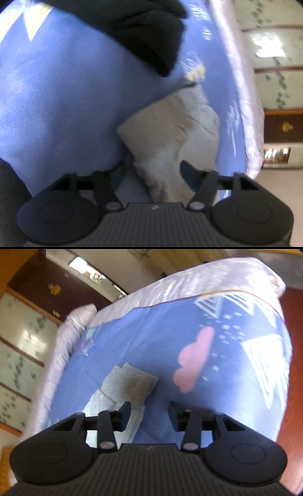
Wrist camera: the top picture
Prompt: Please determine how far apart the blue bedsheet at 66,104 and the black garment at 142,32 are. Measure in cm. Answer in a sentence.
Response: The actual distance between the blue bedsheet at 66,104 and the black garment at 142,32 is close to 10.9 cm.

Prompt: Depth ordering question: the blue bedsheet at 66,104 in front of the point at 259,174 relative to the camera? (Y/N)
Response: Y.

Prompt: What's the distance to the point at 250,90 from the camera position (cm)? Answer in a sentence.
Response: The camera is separated from the point at 250,90 by 74.3 cm.

Prompt: Has the black garment at 142,32 got more than 9 cm of space between it and the camera? (Y/N)
Response: Y.

Prompt: I wonder if the point at 146,168 is further away from the camera than the point at 237,30. (Y/N)
Response: N.

Prompt: Of the point at 218,207 and the point at 135,24, is the latter farther from the camera? (Y/N)
Response: Y.

Prompt: distance camera the point at 72,143
Measure in cm. Answer in a sentence.
Response: The picture puts the point at 72,143 at a depth of 9.7 cm.

Prompt: Give an estimate of the distance between the point at 146,168 and the point at 218,207. Measure in cm. Answer in a sentence.
Response: Going straight from the point at 146,168 to the point at 218,207 covers 8.6 cm.

